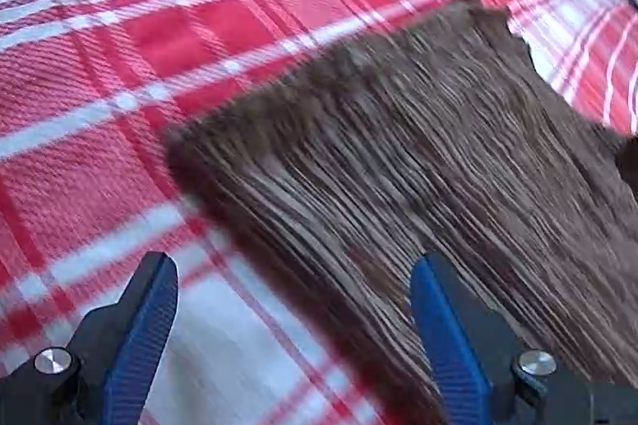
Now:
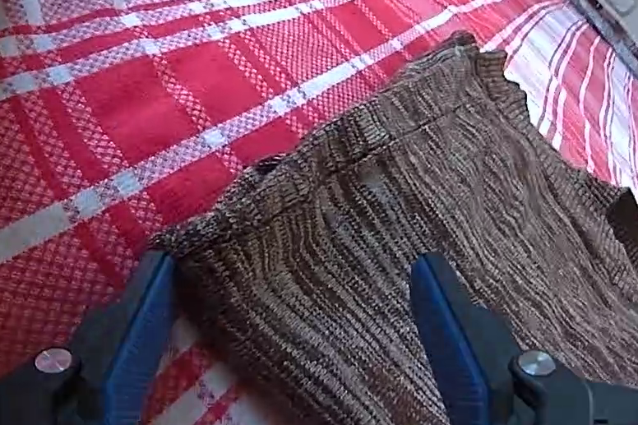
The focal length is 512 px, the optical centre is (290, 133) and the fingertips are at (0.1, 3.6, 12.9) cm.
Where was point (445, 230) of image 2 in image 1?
[427, 142]
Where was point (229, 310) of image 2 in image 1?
[224, 178]
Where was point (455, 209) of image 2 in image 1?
[439, 127]
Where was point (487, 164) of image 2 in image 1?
[479, 97]
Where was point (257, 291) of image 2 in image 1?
[249, 170]
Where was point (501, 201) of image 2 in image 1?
[492, 129]
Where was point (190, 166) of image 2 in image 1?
[209, 84]
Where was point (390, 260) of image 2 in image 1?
[376, 162]
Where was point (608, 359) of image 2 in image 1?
[602, 282]
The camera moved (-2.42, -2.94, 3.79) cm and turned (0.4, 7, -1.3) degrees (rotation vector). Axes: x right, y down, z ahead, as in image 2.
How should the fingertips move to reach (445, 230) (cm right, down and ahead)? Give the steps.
Match in image 1: (427, 142)
Lens distortion: small
With the camera's turn undone = (427, 142) rotated by (-0.4, -7, 1.3) degrees = (362, 148)
Shift in x = 362 - 445 = -83 px
Pixels from centre = 362 - 290 = 72 px
Depth = (focal length * move right - pixels from centre * move ahead) / shift = (512 * (-2.42) - 72 * 3.79) / (-83) = (-1239.04 - 272.88) / (-83) = -1511.92 / (-83) = 18.2 cm
Right of the camera ~ 5.8 cm
Down from the camera ~ 3.6 cm
Offset = (right, down, depth) - fingertips = (5.8, 3.6, 18.2) - (0.1, 3.6, 12.9) = (5.7, 0.0, 5.3) cm
If I closed now, would that point be between the fingertips? no
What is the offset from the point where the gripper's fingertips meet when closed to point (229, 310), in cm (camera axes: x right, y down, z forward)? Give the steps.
Match in image 1: (224, 178)
Lens distortion: small
With the camera's turn undone = (224, 178) rotated by (-0.4, -7, 1.3) degrees = (158, 180)
Shift in y = 180 - 310 = -130 px
Pixels from centre = 180 - 133 = 47 px
Depth = (focal length * move down - pixels from centre * move ahead) / shift = (512 * (-2.94) - 47 * 3.79) / (-130) = (-1505.28 - 178.13) / (-130) = -1683.41 / (-130) = 12.9 cm
Right of the camera ~ -1.6 cm
Down from the camera ~ 4.7 cm
Offset = (right, down, depth) - fingertips = (-1.6, 4.7, 12.9) - (0.1, 3.6, 12.9) = (-1.7, 1.1, 0.0) cm
If I closed now, would that point be between the fingertips? maybe
